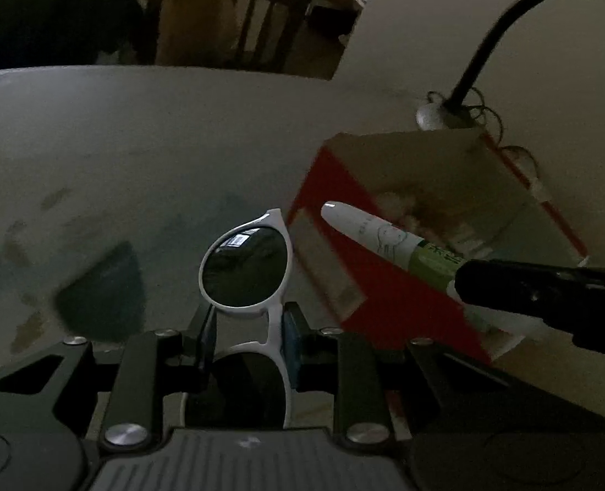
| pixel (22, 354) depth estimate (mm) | 222 |
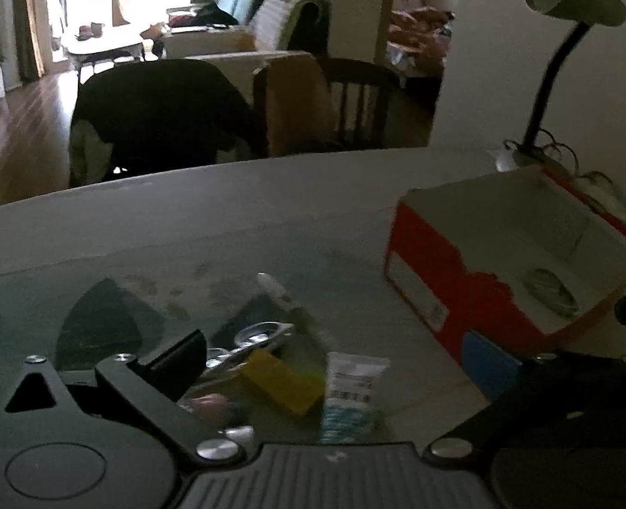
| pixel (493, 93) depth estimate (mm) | 967 |
